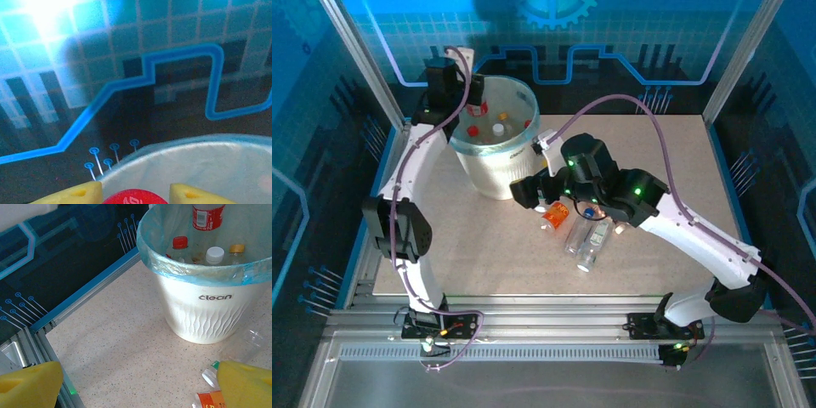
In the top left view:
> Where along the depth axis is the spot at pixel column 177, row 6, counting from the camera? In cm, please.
26.6 cm
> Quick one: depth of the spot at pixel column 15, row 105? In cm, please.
30.5 cm
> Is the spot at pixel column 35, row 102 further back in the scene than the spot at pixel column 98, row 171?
no
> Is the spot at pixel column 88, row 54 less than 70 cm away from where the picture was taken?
yes
